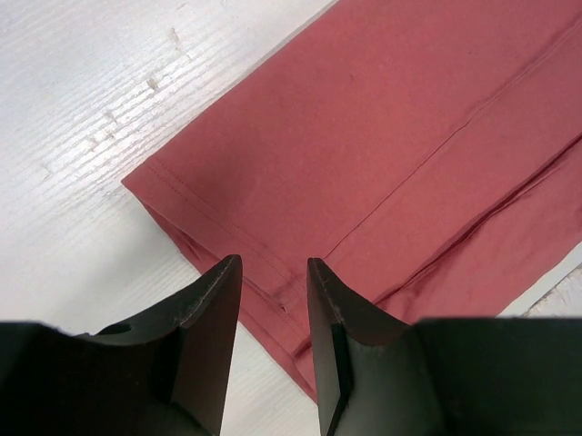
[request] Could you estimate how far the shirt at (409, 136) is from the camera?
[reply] 25.0 cm
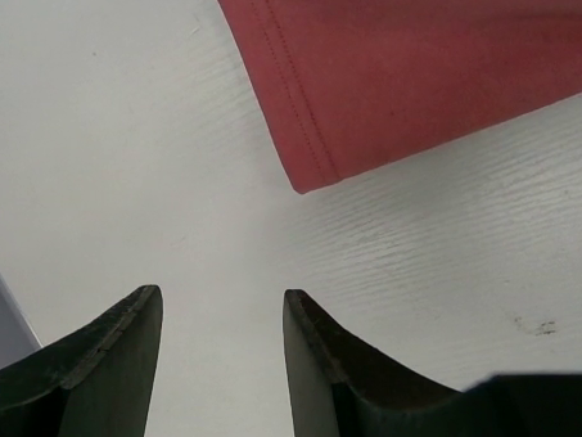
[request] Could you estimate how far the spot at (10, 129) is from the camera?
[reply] 27.0 cm
